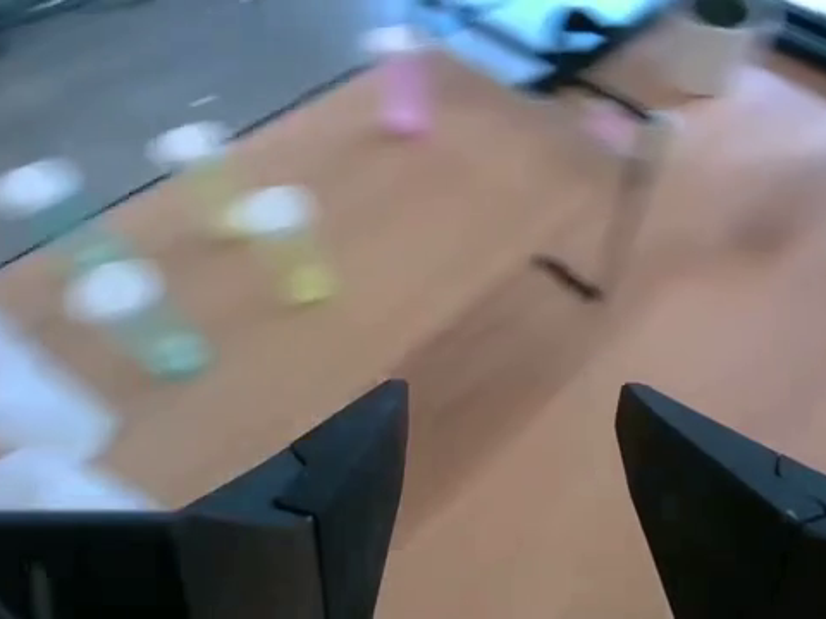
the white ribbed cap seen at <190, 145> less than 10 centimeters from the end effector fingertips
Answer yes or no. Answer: no
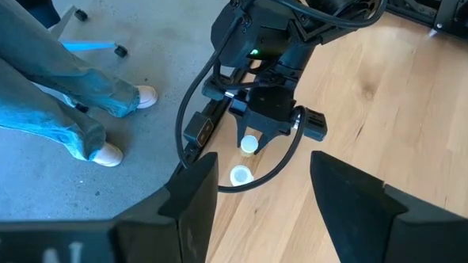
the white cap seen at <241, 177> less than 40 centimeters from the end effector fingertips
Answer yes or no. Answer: yes
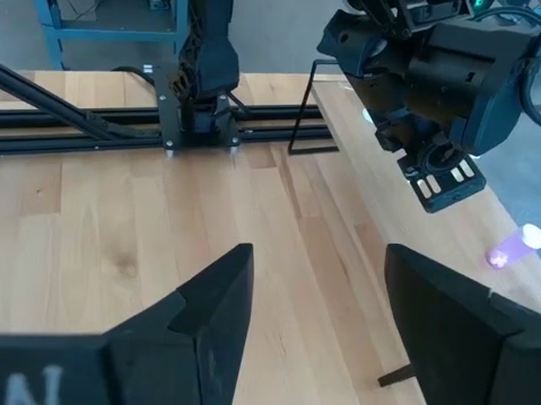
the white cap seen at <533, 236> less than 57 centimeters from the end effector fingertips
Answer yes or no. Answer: yes
